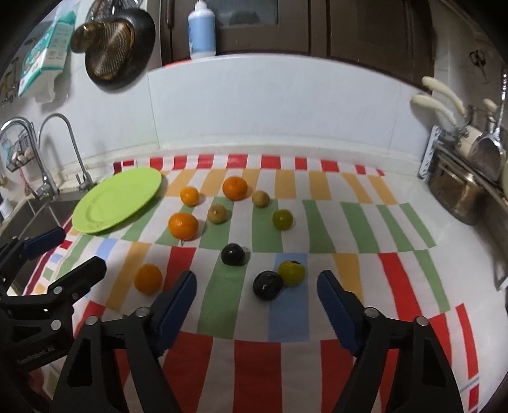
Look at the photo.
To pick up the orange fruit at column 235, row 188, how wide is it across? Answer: Roughly 4.1 centimetres.
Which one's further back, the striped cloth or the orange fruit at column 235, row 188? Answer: The orange fruit, by depth.
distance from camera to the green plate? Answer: Roughly 33.5 centimetres.
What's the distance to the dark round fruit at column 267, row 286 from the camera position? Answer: About 17.9 centimetres from the camera.
